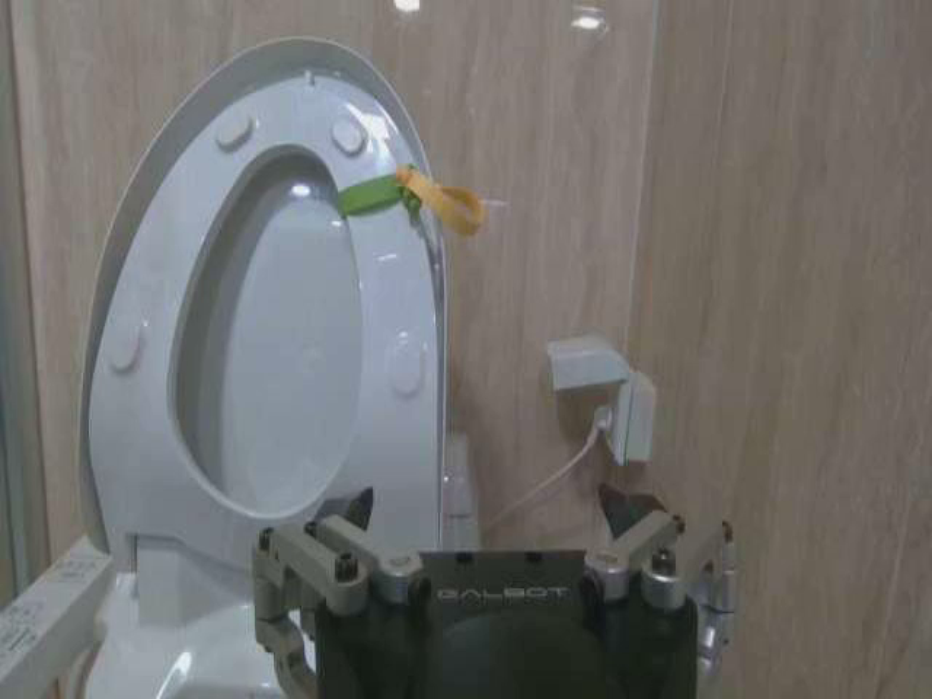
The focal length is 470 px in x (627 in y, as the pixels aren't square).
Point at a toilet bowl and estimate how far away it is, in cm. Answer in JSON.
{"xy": [267, 370], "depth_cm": 55.5}
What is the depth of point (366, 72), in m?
0.541
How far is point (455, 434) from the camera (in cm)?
85.9
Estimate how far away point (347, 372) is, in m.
0.550
